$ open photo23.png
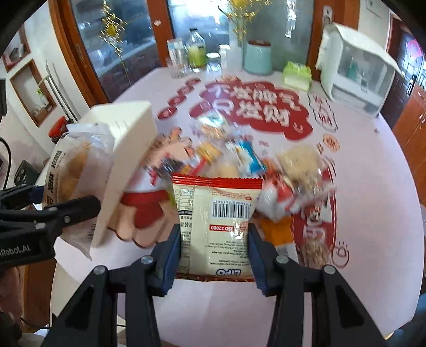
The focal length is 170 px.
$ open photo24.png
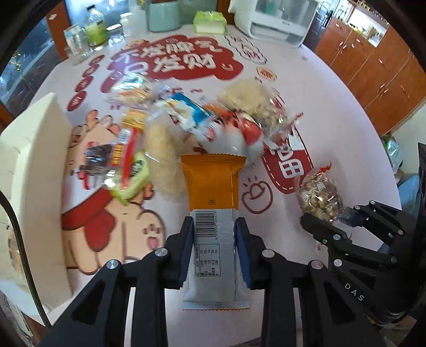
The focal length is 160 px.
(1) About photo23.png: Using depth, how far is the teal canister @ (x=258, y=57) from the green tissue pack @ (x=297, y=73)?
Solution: Around 149 mm.
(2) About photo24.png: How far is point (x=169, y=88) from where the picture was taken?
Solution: I'd say 251 mm.
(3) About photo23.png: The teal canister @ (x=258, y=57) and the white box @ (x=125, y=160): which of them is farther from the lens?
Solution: The teal canister is deeper.
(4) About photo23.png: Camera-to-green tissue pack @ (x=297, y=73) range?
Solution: That's 431 mm.
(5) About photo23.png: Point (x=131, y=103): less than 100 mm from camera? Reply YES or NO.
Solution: NO
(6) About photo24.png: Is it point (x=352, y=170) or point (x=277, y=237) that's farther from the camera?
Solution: Point (x=352, y=170) lies farther out.
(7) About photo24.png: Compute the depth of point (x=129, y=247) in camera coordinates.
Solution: It's roughly 163 mm from the lens.
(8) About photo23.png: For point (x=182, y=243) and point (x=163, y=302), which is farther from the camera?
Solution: Point (x=163, y=302) is further.
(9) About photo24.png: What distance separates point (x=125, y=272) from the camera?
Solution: I'd estimate 67 mm.
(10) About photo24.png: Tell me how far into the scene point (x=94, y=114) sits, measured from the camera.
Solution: Point (x=94, y=114) sits about 220 mm away.
